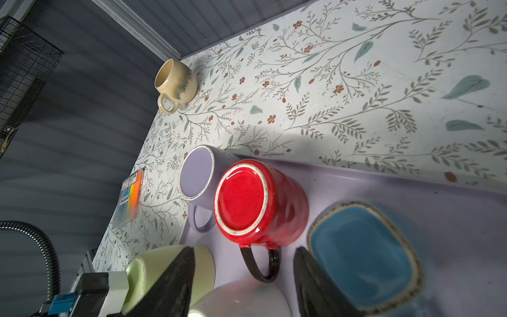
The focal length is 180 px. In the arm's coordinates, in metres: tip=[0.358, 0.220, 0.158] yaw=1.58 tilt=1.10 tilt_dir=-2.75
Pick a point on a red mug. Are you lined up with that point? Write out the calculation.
Red mug: at (261, 200)
Going straight down, the gripper lands at: (318, 257)
Error right in the image ≈ -0.021 m
Error up in the image ≈ 0.043 m
Image right, in the arm's axes = (cos(yaw), sin(yaw)) = (cos(1.58), sin(1.58)) = (-0.009, 1.000)
Image up, in the arm's axes = (-sin(yaw), cos(yaw)) = (-1.000, -0.009)
Move = error right × image right + error up × image up = -0.021 × (-0.009, 1.000) + 0.043 × (-1.000, -0.009) = (-0.043, -0.021) m
Target = tip + move = (0.358, 0.220) + (-0.043, -0.021) = (0.315, 0.199) m
Length of the move = √((-0.043)² + (-0.021)²) = 0.048 m
Lined up (within 0.02 m)? 0.048 ≥ 0.02, so no
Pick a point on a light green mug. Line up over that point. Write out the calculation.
Light green mug: at (146, 266)
Going straight down, the gripper lands at: (318, 257)
Error right in the image ≈ -0.176 m
Error up in the image ≈ -0.008 m
Image right, in the arm's axes = (cos(yaw), sin(yaw)) = (cos(1.58), sin(1.58)) = (-0.009, 1.000)
Image up, in the arm's axes = (-sin(yaw), cos(yaw)) = (-1.000, -0.009)
Move = error right × image right + error up × image up = -0.176 × (-0.009, 1.000) + (-0.008) × (-1.000, -0.009) = (0.010, -0.176) m
Target = tip + move = (0.358, 0.220) + (0.010, -0.176) = (0.368, 0.044) m
Length of the move = √(0.010² + (-0.176)²) = 0.176 m
Lined up to begin with (within 0.02 m)? 0.176 ≥ 0.02, so no
